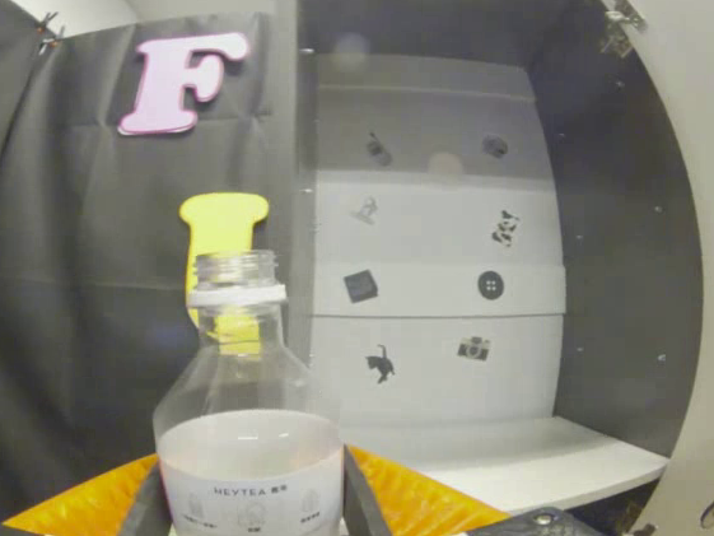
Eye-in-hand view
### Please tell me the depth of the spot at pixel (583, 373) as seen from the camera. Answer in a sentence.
The spot at pixel (583, 373) lies at roughly 23.7 centimeters from the camera.

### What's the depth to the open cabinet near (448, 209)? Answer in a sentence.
The range from the camera to the open cabinet near (448, 209) is 27.4 centimeters.

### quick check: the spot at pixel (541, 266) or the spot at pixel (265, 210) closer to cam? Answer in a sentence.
The spot at pixel (541, 266) and the spot at pixel (265, 210) differ in depth, and the closer of them is the spot at pixel (541, 266).

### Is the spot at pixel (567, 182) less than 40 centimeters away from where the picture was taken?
Yes.

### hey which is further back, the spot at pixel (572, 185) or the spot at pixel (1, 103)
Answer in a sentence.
Comparing the spot at pixel (1, 103) and the spot at pixel (572, 185), the more distant object is the spot at pixel (1, 103).

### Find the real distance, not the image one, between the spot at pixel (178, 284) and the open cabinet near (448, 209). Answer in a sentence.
The distance of the spot at pixel (178, 284) from the open cabinet near (448, 209) is about 25.1 centimeters.

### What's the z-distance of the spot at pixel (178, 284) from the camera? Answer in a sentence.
By my estimate, the spot at pixel (178, 284) is 35.4 centimeters from the camera.

